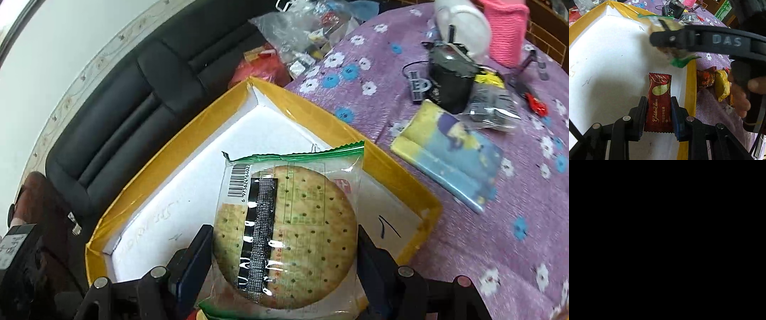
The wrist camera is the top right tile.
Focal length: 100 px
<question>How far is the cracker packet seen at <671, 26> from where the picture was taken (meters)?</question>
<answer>Its depth is about 0.135 m.</answer>
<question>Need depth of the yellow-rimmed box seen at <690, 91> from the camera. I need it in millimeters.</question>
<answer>160 mm or so.</answer>
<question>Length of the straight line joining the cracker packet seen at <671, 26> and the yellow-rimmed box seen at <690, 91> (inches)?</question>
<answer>Somewhere around 4.1 in.</answer>
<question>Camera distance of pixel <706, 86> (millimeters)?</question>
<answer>Maybe 186 mm.</answer>
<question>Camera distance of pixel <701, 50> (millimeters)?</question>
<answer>Around 63 mm.</answer>
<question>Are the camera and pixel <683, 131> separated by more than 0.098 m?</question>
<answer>No.</answer>
